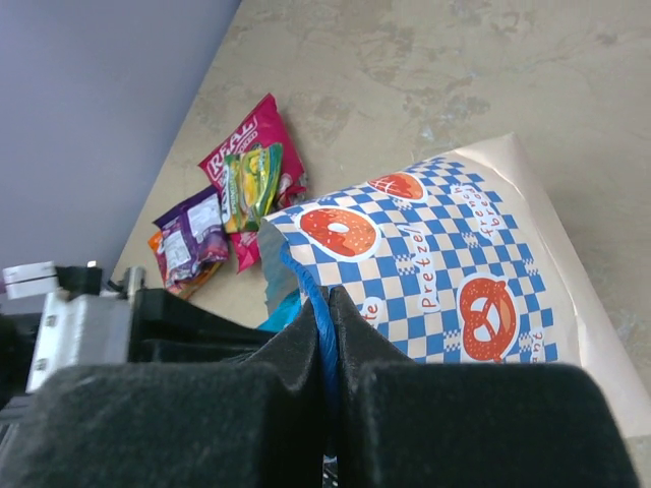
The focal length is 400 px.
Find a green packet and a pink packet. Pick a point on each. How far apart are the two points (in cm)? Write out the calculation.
Green packet: at (251, 173), depth ≈ 60.8 cm
Pink packet: at (260, 129), depth ≈ 65.4 cm
Gap in the image plane ≈ 8.1 cm
Depth gap = 65.4 - 60.8 = 4.6 cm
Straight-line distance = √(gap in the image plane² + depth gap²) = √(8.1² + 4.6²) = 9.3 cm
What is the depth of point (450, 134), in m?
0.556
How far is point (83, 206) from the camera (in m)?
0.776
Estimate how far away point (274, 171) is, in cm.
58.8
